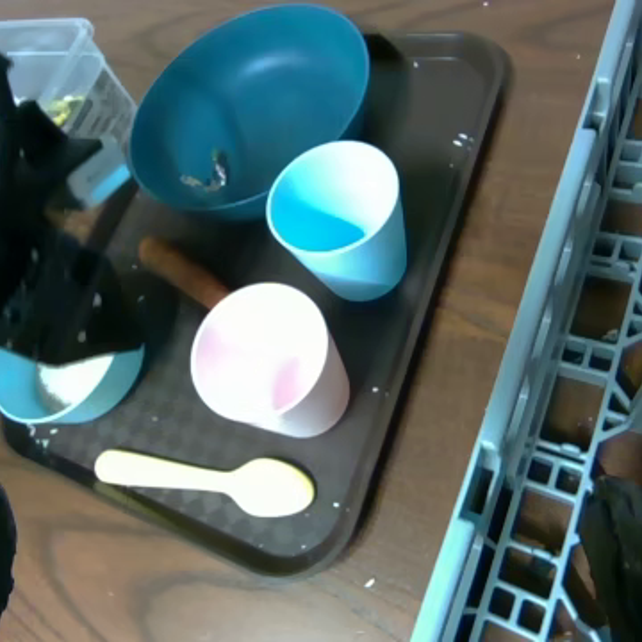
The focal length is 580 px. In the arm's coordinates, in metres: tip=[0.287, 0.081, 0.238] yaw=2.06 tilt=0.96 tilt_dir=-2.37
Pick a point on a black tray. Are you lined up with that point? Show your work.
Black tray: at (437, 70)
Going straight down, the gripper lands at: (432, 579)
Error right in the picture ≈ 0.029 m
Error up in the picture ≈ 0.361 m
Picture right, in the arm's axes = (cos(yaw), sin(yaw)) = (cos(2.06), sin(2.06)) = (-0.470, 0.883)
Picture up, in the arm's axes = (-sin(yaw), cos(yaw)) = (-0.883, -0.470)
Move = error right × picture right + error up × picture up = 0.029 × (-0.470, 0.883) + 0.361 × (-0.883, -0.470) = (-0.332, -0.144) m
Target = tip + move = (0.287, 0.081) + (-0.332, -0.144) = (-0.045, -0.063) m
Distance to move = √((-0.332)² + (-0.144)²) = 0.362 m
Lined up (within 0.02 m)? 0.362 ≥ 0.02, so no
